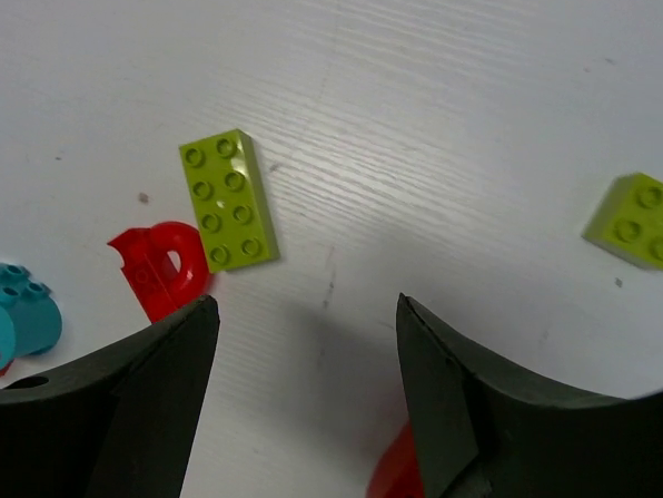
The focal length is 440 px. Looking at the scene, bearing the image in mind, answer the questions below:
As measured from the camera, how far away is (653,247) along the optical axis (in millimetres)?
184

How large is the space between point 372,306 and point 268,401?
0.075 meters

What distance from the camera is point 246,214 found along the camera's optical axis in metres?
0.205

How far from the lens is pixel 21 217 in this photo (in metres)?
0.242

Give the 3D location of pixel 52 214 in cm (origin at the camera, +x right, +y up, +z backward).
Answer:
(-15.6, 1.9, -24.0)

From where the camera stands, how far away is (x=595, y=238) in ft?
0.642

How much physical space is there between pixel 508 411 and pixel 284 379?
179 mm

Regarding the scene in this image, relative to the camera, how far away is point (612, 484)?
4.5 cm

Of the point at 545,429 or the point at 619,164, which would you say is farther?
the point at 619,164

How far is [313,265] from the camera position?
0.728 ft

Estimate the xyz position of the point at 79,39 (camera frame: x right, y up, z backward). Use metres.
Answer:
(-0.136, 0.112, -0.232)

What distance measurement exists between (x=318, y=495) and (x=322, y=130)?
7.45 inches

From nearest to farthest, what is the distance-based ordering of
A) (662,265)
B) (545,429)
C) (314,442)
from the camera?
1. (545,429)
2. (662,265)
3. (314,442)

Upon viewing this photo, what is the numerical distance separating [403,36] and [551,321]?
0.504 feet

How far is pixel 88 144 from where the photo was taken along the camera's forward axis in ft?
0.769

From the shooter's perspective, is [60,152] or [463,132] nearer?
[463,132]

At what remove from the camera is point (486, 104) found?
207 millimetres

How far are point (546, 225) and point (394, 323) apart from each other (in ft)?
0.282

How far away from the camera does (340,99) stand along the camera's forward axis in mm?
215

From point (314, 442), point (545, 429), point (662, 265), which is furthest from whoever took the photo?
point (314, 442)

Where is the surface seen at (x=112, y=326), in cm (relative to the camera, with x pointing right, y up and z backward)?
(-12.2, -4.3, -23.9)

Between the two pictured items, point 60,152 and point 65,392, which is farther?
point 60,152

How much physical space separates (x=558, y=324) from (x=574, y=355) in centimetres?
1.7
